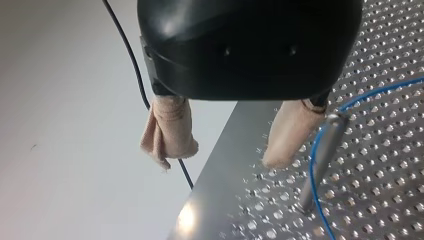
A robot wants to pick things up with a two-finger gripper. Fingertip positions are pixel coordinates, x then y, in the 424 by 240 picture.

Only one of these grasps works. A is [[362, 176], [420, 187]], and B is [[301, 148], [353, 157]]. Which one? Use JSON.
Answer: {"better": "B", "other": "misses"}

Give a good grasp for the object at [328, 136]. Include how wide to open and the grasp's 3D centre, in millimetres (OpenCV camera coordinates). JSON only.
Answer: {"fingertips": [[300, 152], [357, 157]], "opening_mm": 35, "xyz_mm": [73, 17, 198]}

